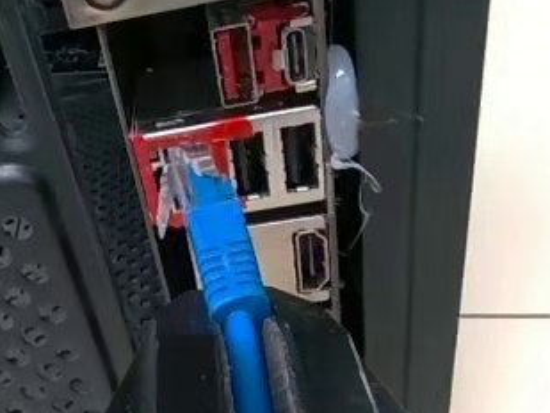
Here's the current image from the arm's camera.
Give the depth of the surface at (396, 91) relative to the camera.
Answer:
Roughly 0.121 m.
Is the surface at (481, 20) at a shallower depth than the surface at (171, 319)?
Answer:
No.
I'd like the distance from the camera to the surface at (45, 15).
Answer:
Roughly 0.105 m.
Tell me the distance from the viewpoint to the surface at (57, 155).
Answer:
Roughly 0.117 m.
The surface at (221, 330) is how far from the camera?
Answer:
Roughly 0.079 m.
